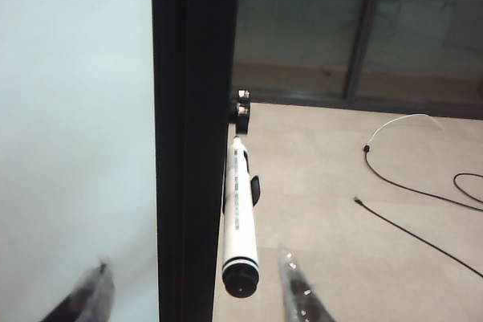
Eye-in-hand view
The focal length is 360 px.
[request] Advance the TCP 10 cm along its approach direction: would it remain short of the pen?
A) Yes
B) No
[reply] B)
[request] With a tolerance of 2 cm, is the gripper pointed at the pen?
A) No
B) Yes
[reply] A)
